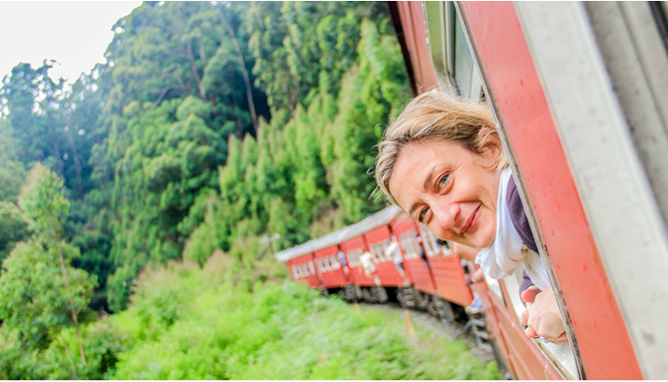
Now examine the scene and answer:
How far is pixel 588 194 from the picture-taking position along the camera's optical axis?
0.41 m

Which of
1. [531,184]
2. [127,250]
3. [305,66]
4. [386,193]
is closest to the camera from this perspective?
[531,184]

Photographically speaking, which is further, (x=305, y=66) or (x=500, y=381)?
(x=305, y=66)

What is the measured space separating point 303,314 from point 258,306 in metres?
1.94

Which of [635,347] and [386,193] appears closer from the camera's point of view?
[635,347]

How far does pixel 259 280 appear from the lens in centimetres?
1931

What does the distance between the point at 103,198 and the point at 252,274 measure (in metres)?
8.47

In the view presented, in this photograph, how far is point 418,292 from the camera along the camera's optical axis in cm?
1048

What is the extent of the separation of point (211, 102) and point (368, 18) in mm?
19103

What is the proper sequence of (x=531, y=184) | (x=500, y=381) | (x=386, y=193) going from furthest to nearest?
(x=500, y=381) → (x=386, y=193) → (x=531, y=184)

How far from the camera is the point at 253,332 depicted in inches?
360

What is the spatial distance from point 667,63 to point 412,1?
2812 millimetres

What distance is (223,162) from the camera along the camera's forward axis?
30.5 m

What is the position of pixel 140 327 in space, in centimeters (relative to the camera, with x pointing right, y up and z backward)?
(-507, -359, -1098)

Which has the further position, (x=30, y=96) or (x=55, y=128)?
(x=55, y=128)

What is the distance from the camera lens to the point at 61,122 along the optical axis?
51.3 feet

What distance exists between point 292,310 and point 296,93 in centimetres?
1985

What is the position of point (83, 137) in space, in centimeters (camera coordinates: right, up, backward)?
(-1180, 253, -1973)

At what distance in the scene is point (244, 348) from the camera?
855 cm

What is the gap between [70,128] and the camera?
17156mm

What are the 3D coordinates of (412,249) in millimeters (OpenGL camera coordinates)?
(1711, -1288, -9172)

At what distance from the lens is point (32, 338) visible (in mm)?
7398

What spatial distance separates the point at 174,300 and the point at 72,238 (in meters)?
3.56
